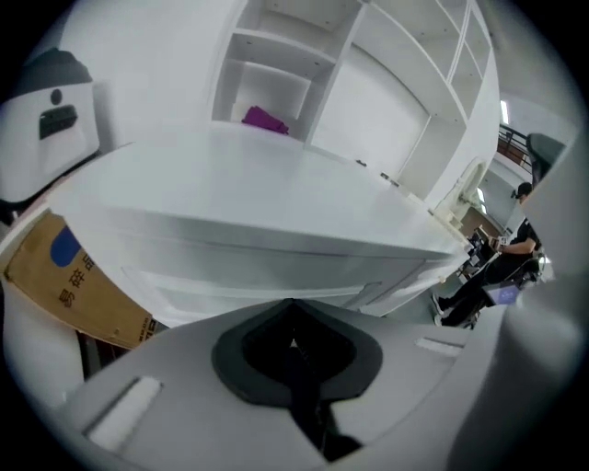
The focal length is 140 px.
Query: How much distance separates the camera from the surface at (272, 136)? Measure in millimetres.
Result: Approximately 317 millimetres.
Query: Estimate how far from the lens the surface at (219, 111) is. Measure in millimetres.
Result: Approximately 288 millimetres.
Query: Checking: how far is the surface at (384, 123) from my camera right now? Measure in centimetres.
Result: Approximately 50.4 centimetres.
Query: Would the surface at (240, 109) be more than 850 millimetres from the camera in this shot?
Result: No.
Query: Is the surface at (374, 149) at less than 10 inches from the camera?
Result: No.
